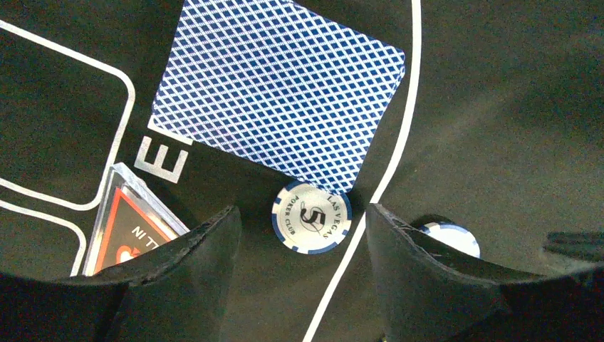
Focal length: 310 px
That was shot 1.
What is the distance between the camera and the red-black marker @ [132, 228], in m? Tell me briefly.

Its depth is about 0.142 metres.

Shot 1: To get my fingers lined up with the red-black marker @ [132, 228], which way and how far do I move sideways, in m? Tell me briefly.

0.078 metres left or so.

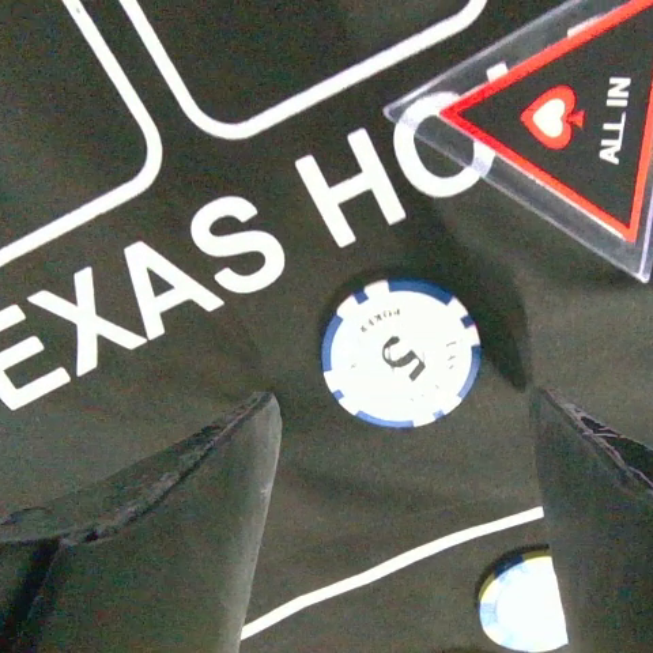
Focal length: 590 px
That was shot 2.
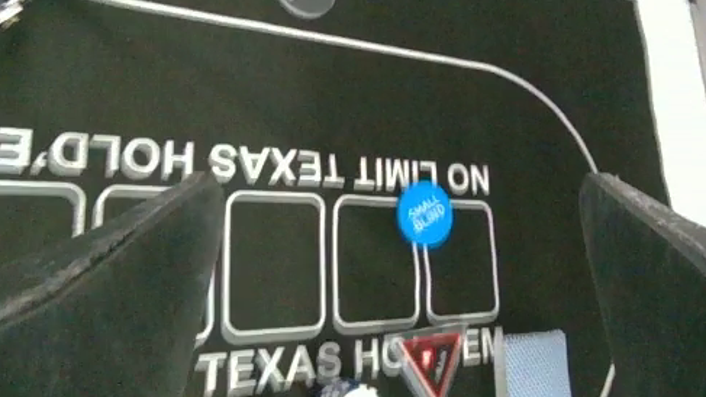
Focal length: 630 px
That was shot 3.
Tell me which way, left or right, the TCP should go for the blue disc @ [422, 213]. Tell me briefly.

Right!

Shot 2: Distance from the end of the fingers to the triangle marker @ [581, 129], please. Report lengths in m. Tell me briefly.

Distance is 0.076 metres.

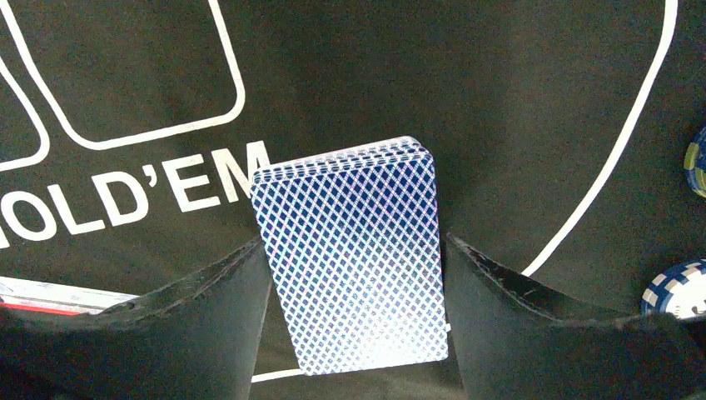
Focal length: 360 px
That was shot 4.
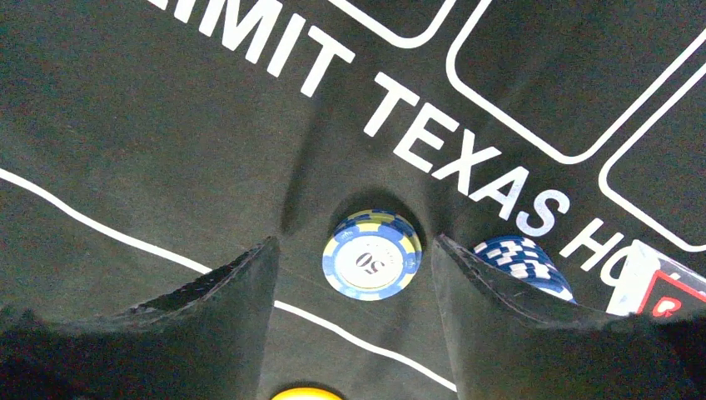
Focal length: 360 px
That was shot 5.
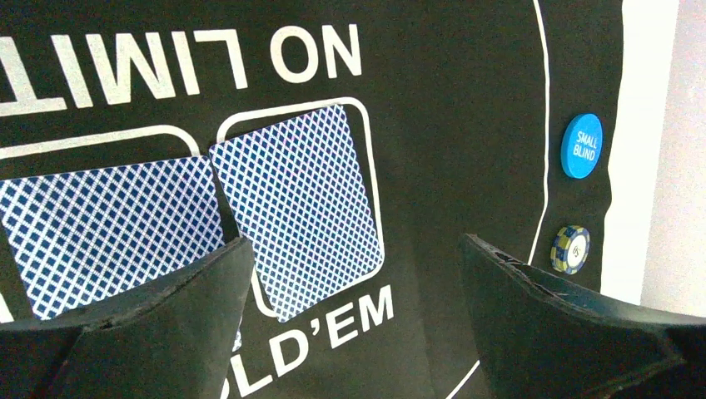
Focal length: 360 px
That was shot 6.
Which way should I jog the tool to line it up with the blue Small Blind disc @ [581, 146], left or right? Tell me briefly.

Going by the photo, right.

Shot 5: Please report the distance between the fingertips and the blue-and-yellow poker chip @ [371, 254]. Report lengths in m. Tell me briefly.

It's 0.009 metres.

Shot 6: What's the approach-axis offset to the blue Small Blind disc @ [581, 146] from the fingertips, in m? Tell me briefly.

About 0.125 metres.

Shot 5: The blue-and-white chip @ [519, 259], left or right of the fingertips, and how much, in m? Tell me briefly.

About 0.066 metres right.

